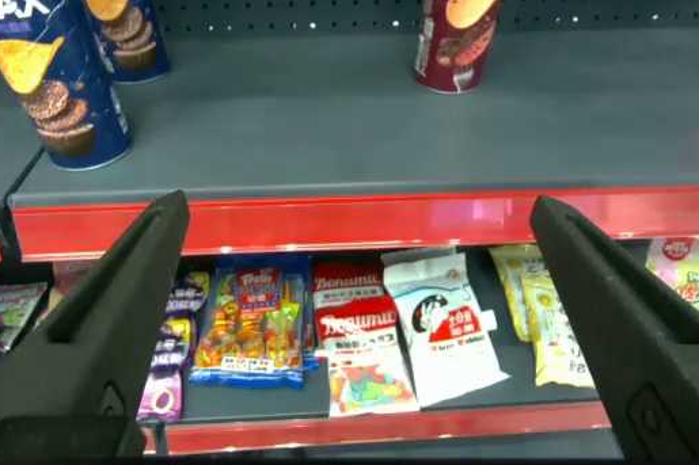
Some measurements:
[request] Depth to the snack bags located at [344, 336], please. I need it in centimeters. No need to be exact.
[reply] Around 67cm.
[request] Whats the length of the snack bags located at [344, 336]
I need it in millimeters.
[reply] It measures roughly 170mm.
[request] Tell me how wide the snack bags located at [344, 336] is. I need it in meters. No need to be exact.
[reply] It measures about 0.11m.
